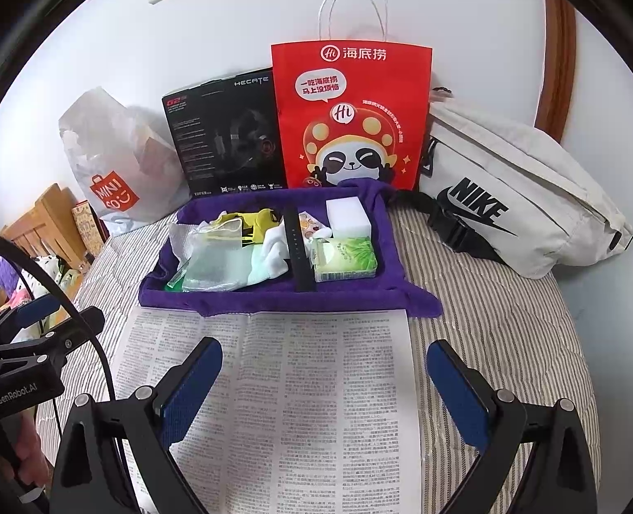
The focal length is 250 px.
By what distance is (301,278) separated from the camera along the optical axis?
0.309 meters

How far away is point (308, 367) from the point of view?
0.238 metres

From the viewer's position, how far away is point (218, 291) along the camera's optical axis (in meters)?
0.293

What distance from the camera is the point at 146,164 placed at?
1.188 feet

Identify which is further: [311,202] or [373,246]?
[311,202]

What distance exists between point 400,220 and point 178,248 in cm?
35.4

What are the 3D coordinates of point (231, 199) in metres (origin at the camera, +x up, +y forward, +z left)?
(0.100, 0.408, 0.146)

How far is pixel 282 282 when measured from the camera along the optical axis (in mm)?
314

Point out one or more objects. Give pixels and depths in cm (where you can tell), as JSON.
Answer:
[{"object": "black headset box", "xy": [225, 134], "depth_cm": 37.6}, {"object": "clear mesh pouch", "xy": [215, 269]}, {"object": "white Miniso plastic bag", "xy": [114, 162]}, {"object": "purple cloth tray", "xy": [279, 302], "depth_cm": 26.6}, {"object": "white Nike waist bag", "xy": [517, 203], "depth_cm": 25.2}, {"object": "green tissue pack", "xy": [346, 259], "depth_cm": 29.5}]

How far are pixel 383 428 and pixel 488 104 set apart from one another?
0.577 meters

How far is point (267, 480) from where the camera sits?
0.157 m

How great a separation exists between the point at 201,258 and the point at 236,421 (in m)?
0.217

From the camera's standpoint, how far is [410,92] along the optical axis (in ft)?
0.954

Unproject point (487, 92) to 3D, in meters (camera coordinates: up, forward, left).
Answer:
(0.337, 0.337, -0.336)

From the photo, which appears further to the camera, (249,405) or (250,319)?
(250,319)

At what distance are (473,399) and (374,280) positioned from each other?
0.242 meters

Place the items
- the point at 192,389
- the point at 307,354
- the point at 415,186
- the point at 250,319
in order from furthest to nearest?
the point at 415,186, the point at 250,319, the point at 307,354, the point at 192,389

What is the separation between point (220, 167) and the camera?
425mm
